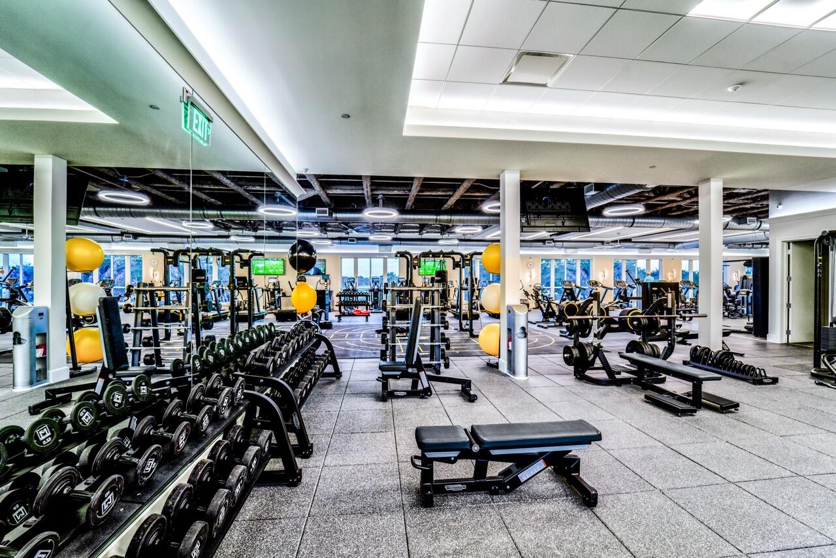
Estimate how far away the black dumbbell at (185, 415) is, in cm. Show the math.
Endpoints: (163, 413), (210, 422)
Actual size ≈ 28.3 cm
Size in pixels = √((210 - 163)² + (422 - 413)²) = 48 px
Focal length ≈ 330 px
Distance from the camera = focal length × actual size / size in pixels = 330 × 28.3 / 48 = 194.6 cm
